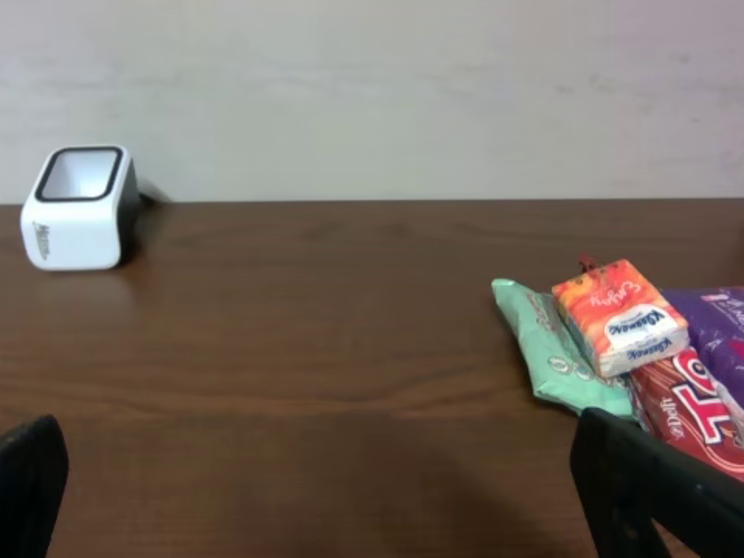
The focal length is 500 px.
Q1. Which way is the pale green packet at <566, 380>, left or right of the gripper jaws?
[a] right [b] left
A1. a

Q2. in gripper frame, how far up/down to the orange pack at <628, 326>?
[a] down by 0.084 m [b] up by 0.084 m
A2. a

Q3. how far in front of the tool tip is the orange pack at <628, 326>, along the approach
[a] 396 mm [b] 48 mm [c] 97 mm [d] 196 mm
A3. d

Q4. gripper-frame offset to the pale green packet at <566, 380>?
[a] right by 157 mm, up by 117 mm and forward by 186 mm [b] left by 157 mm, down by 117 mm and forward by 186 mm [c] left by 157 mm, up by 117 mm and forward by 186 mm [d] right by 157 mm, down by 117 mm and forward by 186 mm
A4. d

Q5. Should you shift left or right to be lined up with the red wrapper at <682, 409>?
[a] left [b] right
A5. b

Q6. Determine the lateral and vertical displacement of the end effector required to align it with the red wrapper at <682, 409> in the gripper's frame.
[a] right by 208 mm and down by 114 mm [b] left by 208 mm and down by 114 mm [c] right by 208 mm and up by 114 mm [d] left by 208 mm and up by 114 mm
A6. a

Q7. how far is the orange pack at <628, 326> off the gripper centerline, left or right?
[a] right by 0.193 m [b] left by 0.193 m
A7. a

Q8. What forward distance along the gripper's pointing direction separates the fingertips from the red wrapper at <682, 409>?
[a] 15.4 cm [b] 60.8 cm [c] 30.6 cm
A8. a

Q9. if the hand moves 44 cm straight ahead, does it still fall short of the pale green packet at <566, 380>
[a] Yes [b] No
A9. b

